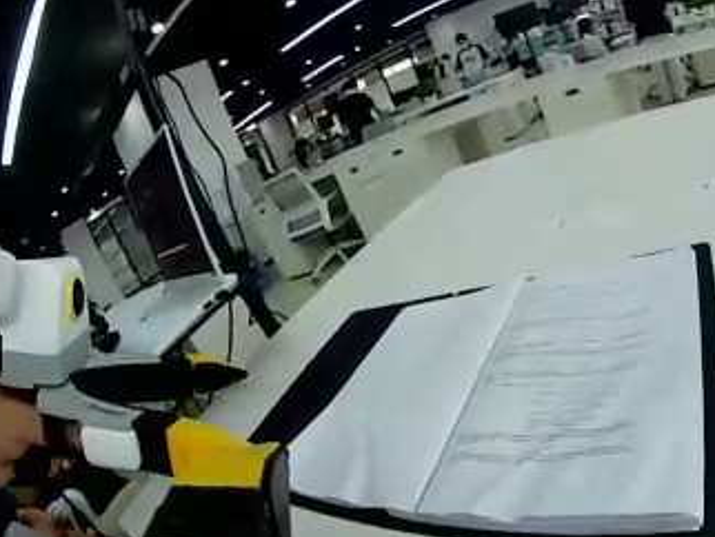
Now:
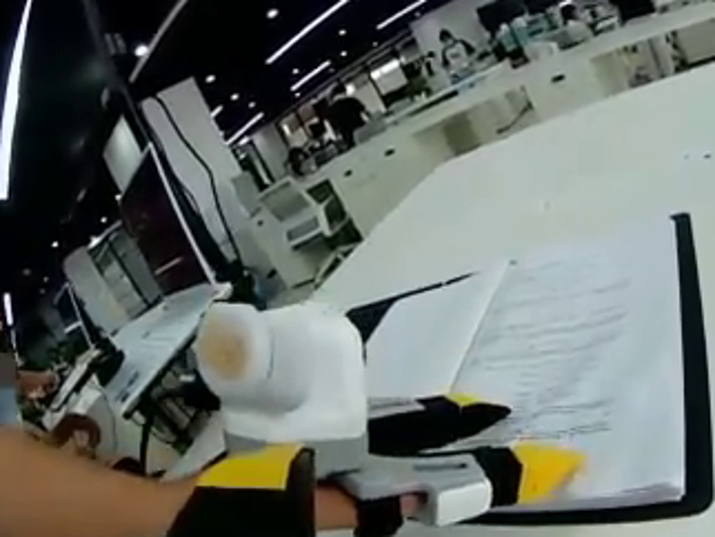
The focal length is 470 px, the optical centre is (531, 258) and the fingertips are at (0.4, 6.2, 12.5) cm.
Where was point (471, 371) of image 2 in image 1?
[487, 387]
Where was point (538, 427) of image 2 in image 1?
[555, 448]
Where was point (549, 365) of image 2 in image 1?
[567, 385]
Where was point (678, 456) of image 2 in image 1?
[696, 485]
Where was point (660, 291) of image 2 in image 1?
[680, 320]
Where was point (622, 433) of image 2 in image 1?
[641, 457]
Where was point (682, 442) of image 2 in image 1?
[701, 472]
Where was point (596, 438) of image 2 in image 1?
[614, 460]
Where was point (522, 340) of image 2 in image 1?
[540, 359]
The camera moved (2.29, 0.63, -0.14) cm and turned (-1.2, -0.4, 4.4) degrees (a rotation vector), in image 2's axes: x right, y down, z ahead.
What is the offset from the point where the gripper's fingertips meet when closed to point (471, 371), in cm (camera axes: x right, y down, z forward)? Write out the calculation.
In image 1: (487, 387)
Lens distortion: small
Corrected for the turn = (487, 387) rotated by (1.2, 0.4, -4.4) degrees = (500, 379)
Parallax in x = 500 - 471 = 29 px
Pixels from centre = 500 - 531 = -31 px
Depth = (focal length * move right - pixels from centre * move ahead) / parallax = (470 * 2.29 - (-31) * (-0.14)) / 29 = (1076.3 - 4.34) / 29 = 1071.96 / 29 = 37.0 cm
Right of the camera ~ -4.9 cm
Down from the camera ~ 9.2 cm
Offset = (right, down, depth) - fingertips = (-4.9, 9.2, 37.0) - (0.4, 6.2, 12.5) = (-5.3, 3.0, 24.5) cm
Between the fingers? no
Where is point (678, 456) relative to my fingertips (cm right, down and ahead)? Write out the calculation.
In image 1: (696, 485)
Lens distortion: too large to triangulate
Estimated depth ~ 22.4 cm
Right of the camera ~ 7.7 cm
Down from the camera ~ 10.5 cm
Offset = (right, down, depth) - fingertips = (7.7, 10.5, 22.4) - (0.4, 6.2, 12.5) = (7.3, 4.3, 9.9) cm
Between the fingers? no
